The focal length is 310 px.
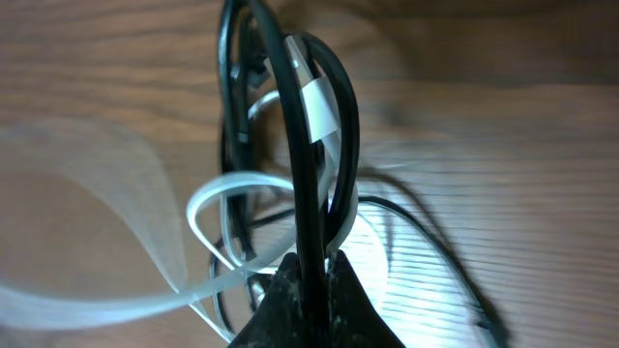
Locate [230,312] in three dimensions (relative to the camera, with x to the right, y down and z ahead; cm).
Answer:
(-5.2, 9.6, 21.4)

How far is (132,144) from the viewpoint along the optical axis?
7.98 inches

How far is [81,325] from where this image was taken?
290 millimetres

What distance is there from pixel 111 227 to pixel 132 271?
0.037m

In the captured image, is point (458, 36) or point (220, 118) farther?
point (220, 118)

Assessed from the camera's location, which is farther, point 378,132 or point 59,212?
point 59,212

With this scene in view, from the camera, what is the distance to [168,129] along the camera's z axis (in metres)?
0.189

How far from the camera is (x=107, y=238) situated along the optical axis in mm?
240

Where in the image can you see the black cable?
(302, 165)

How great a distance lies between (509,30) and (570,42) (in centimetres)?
2.0

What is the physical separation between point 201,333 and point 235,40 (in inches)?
8.03

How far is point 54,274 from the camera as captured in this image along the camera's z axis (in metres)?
0.282

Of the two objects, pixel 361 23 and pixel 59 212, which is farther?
pixel 59 212

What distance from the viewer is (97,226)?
24.0cm

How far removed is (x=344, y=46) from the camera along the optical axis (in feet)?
0.460

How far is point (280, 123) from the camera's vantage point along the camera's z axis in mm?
163

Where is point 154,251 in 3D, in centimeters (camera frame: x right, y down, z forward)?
(-10.9, 5.7, 22.4)

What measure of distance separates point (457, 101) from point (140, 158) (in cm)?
18.7
